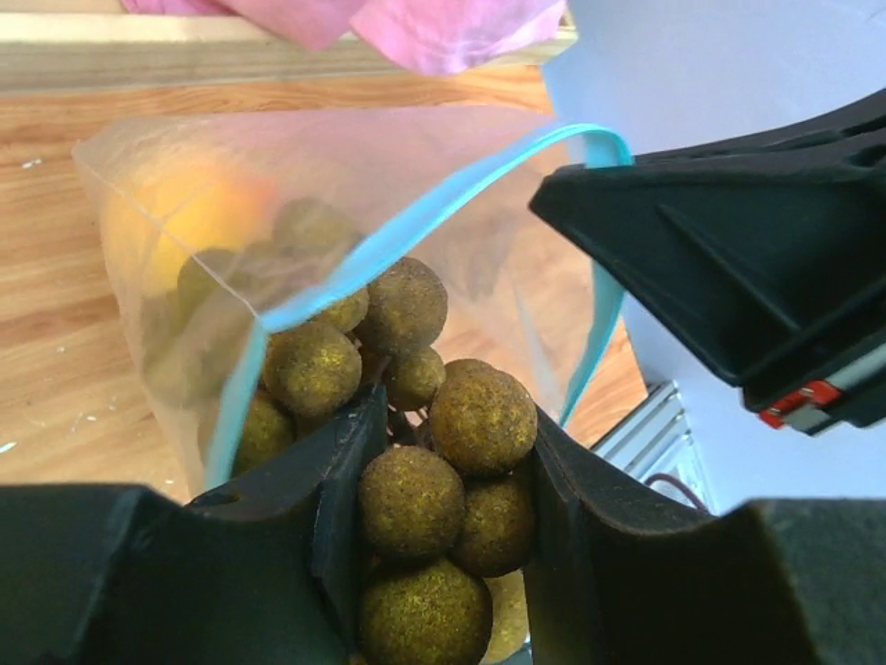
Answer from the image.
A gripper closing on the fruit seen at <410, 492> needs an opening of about 19 mm.
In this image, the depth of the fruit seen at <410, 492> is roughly 95 mm.
